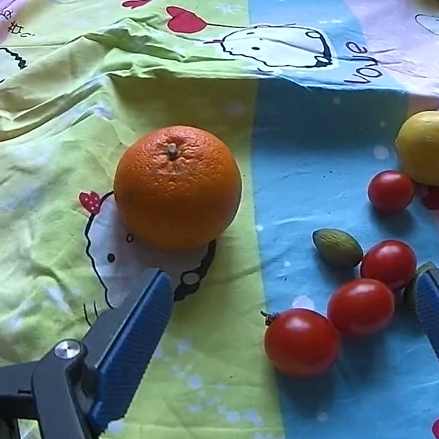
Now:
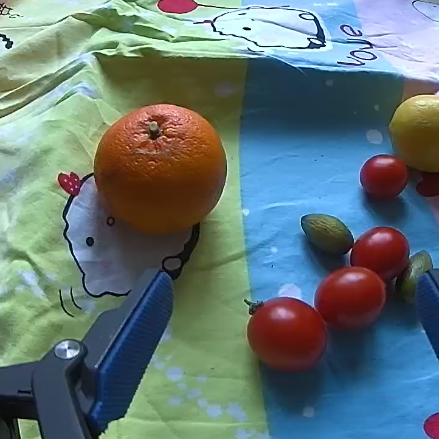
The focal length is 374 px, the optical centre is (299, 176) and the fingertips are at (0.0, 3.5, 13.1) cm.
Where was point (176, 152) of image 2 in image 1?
[194, 172]
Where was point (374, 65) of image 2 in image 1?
[379, 83]
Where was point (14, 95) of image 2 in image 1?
[30, 115]
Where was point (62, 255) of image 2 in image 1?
[85, 271]
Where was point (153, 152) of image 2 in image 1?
[173, 172]
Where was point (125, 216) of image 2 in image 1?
[144, 233]
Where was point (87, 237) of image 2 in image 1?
[108, 253]
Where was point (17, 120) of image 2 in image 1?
[34, 139]
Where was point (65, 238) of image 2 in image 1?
[88, 254]
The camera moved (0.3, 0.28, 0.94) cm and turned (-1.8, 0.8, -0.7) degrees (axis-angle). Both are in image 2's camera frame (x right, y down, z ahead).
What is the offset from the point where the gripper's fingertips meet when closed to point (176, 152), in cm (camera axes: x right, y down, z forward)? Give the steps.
Match in image 1: (194, 172)
Lens distortion: too large to triangulate
Depth by eye ≈ 15.2 cm
Right of the camera ≈ -5.2 cm
Down from the camera ≈ -1.0 cm
Offset = (right, down, depth) − fingertips = (-5.2, -1.0, 15.2) − (0.0, 3.5, 13.1) = (-5.2, -4.5, 2.1) cm
Would closing now pinch that exact spot? no
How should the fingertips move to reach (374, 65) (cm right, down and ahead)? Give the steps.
Match in image 1: (379, 83)
Lens distortion: small
Without the rotation = (379, 83) rotated by (1.8, -0.8, 0.7) degrees = (375, 72)
Shift in y = 72 − 65 = 7 px, too small to triangulate
Depth by eye ≈ 27.6 cm
Right of the camera ≈ 5.8 cm
Down from the camera ≈ -8.5 cm
Offset = (right, down, depth) − fingertips = (5.8, -8.5, 27.6) − (0.0, 3.5, 13.1) = (5.8, -12.0, 14.5) cm
Would closing now pinch that exact spot? no
